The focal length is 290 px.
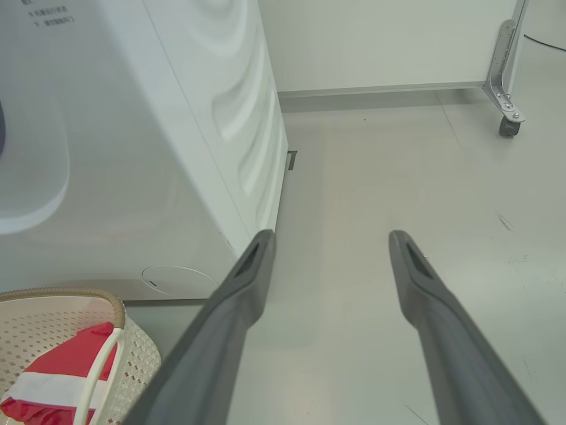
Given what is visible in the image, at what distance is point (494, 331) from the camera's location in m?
0.38

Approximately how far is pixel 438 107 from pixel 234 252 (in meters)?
0.81

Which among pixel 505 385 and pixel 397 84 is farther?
pixel 397 84

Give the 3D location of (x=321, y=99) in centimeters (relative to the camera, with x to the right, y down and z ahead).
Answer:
(12.9, -39.7, 103.2)

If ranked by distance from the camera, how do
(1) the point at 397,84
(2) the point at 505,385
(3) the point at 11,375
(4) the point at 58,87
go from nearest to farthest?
(2) the point at 505,385 < (4) the point at 58,87 < (3) the point at 11,375 < (1) the point at 397,84

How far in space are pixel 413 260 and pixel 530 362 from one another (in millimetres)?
430

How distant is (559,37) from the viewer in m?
1.17

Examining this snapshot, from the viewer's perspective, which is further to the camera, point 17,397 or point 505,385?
point 17,397

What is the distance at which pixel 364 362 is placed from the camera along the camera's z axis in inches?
15.44

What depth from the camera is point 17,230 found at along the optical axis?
378 millimetres

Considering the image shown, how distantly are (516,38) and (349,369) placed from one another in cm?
90.0

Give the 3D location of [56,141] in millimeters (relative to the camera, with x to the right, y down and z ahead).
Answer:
(-208, -65, 288)

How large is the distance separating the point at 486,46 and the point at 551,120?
0.892ft

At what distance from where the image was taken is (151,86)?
0.24 meters

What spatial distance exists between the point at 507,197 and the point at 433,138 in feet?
0.87

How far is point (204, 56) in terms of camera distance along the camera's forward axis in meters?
0.34

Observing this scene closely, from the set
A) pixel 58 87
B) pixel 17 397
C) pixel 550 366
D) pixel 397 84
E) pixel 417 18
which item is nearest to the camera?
pixel 58 87

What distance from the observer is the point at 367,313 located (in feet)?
1.46

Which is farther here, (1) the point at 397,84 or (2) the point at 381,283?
(1) the point at 397,84

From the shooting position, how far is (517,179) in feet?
1.92

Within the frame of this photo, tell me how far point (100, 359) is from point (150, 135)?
246 millimetres

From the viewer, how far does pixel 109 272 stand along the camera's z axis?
0.44 meters

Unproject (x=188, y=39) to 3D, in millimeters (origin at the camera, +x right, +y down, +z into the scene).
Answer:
(-95, -172, 308)
